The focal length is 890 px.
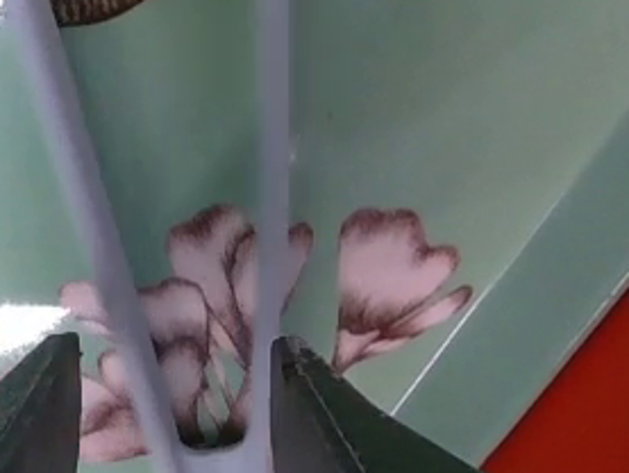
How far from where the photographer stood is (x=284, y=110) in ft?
0.515

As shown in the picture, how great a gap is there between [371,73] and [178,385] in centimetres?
7.0

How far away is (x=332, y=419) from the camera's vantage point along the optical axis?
0.338ft

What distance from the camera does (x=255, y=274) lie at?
16.7cm

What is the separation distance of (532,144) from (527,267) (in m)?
0.023

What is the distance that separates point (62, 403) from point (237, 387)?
0.060 metres

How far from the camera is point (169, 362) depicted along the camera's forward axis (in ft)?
0.561

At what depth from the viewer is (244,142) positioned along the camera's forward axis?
158 mm

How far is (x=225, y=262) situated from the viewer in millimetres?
165

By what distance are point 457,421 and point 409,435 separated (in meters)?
0.079

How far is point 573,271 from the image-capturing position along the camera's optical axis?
169 mm

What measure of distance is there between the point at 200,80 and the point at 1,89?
34 mm

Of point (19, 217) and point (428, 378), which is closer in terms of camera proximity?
point (19, 217)

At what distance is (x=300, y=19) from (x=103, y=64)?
34 mm

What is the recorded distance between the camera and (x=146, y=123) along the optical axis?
0.153 meters

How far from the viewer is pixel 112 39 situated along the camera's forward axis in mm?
147

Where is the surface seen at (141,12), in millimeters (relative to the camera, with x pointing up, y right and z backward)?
(37, -29, -146)

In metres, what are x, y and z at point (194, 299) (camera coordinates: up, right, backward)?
(-0.012, -0.023, -0.167)

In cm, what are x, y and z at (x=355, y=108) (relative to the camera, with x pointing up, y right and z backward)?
(2.2, 0.7, -15.9)
